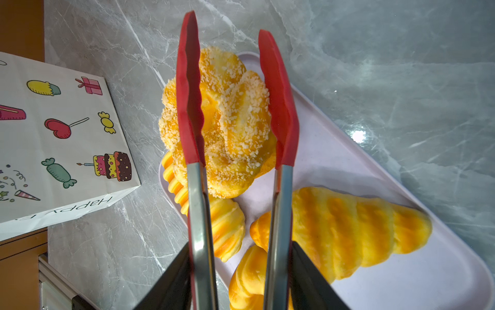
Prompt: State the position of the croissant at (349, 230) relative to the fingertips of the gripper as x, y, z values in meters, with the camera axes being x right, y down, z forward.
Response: [0.085, 0.008, 0.043]

